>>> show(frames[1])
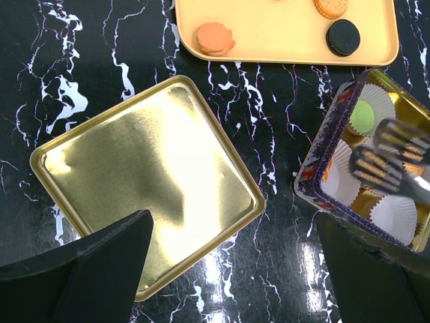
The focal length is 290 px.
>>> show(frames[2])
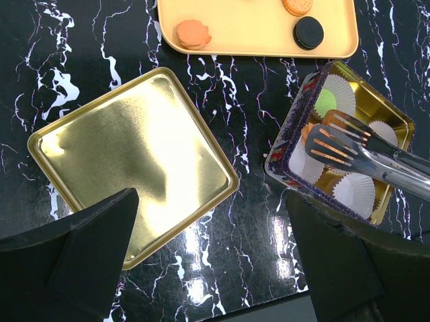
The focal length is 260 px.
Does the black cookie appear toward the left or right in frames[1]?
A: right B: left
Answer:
A: right
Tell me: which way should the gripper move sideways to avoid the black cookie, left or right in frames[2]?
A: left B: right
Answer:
A: left
